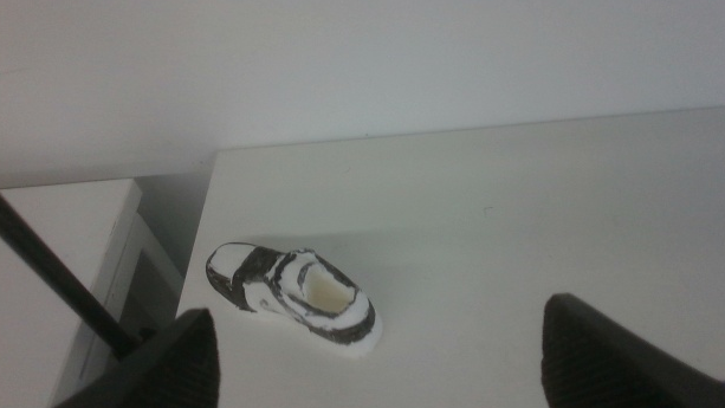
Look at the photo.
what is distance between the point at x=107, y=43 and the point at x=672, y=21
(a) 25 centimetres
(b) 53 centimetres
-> b
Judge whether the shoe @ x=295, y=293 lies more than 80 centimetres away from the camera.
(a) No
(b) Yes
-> a
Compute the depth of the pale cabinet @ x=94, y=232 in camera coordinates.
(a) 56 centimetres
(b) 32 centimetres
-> a
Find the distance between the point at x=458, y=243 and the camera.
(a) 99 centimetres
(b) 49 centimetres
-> b
